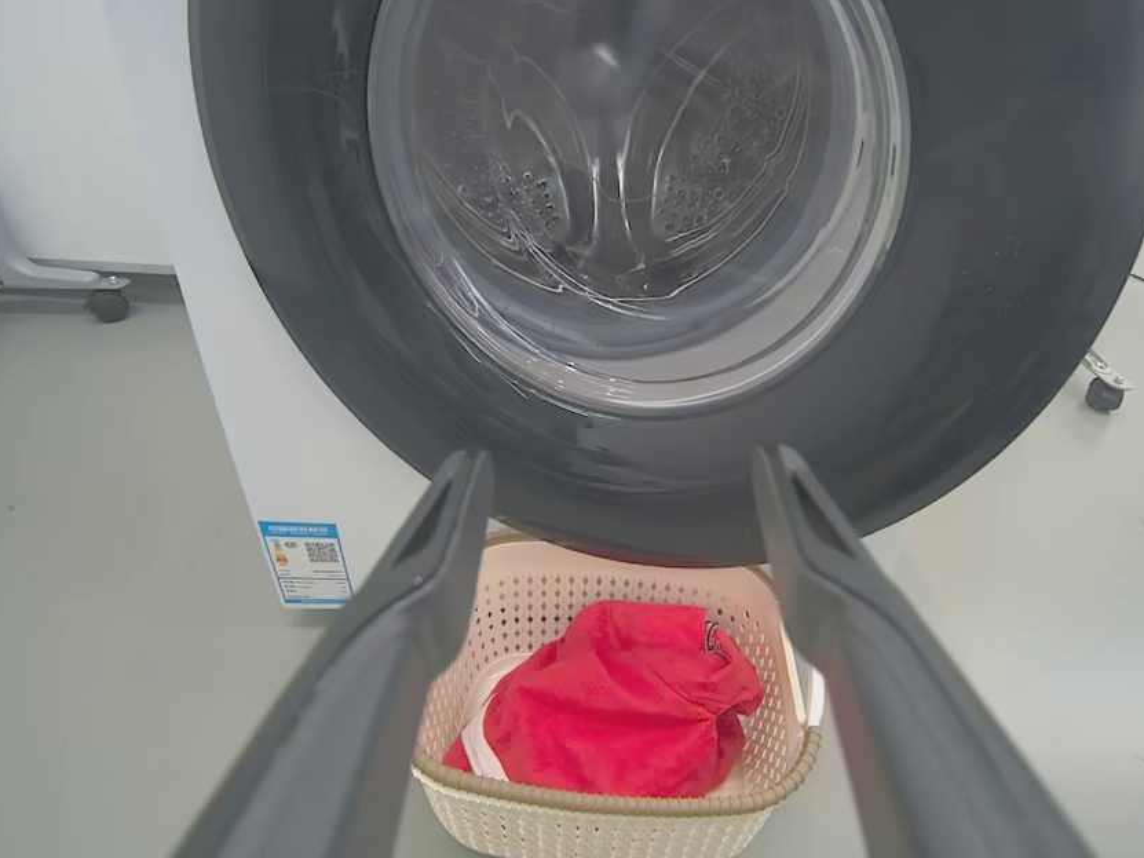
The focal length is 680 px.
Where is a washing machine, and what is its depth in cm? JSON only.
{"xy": [655, 153], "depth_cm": 38.0}
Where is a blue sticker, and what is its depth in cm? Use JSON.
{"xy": [307, 559], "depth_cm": 53.4}
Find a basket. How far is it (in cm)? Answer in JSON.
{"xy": [515, 821], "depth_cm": 33.9}
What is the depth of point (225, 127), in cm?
31.7
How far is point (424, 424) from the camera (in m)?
0.409
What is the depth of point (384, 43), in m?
0.321
